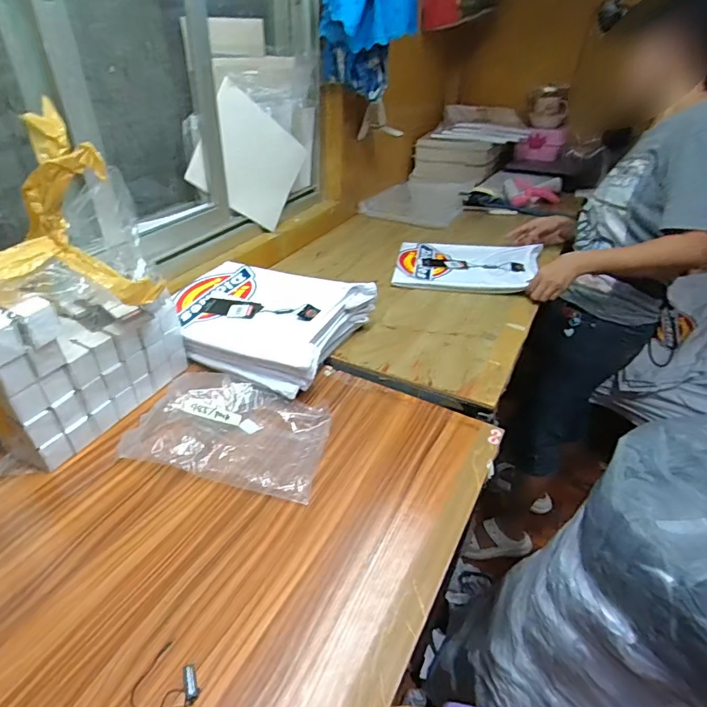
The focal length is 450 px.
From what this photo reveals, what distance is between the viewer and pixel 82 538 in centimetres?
50.1

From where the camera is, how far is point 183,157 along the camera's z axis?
94.8 cm

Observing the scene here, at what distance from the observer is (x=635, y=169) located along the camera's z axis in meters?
1.01

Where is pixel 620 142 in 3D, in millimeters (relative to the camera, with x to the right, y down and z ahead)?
(862, -683, 1593)

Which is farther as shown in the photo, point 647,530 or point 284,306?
point 284,306

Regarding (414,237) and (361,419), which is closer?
(361,419)

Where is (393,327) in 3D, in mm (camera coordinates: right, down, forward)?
(75, -49, 907)

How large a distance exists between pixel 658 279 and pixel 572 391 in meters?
0.33

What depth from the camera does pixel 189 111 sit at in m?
0.94

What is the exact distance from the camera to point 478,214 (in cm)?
160.0

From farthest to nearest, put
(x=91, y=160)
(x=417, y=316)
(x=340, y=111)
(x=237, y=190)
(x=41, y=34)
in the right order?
(x=340, y=111) → (x=237, y=190) → (x=417, y=316) → (x=41, y=34) → (x=91, y=160)

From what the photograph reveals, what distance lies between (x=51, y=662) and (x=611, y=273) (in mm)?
1240

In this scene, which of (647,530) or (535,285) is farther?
(535,285)

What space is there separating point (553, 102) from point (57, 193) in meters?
1.83

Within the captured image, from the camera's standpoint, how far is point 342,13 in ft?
3.20

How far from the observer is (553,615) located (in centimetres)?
78.4

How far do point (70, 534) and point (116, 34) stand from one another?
82.6 centimetres

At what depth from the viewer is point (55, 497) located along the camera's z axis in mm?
546

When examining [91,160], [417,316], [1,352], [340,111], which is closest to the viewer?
[1,352]

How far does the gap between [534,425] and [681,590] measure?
771 millimetres

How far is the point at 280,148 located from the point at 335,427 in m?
0.76

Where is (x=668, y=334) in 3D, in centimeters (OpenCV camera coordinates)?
(100.1, -5.6, 153.8)

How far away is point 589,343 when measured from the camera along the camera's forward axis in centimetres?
111.6
